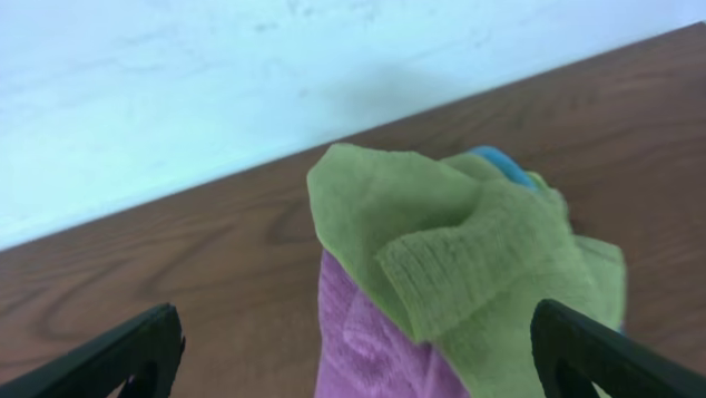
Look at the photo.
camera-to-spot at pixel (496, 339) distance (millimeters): 180
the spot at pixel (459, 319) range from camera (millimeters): 177
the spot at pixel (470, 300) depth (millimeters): 176
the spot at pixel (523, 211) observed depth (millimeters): 187
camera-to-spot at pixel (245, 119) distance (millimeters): 388
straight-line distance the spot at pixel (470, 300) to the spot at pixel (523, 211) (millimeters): 54
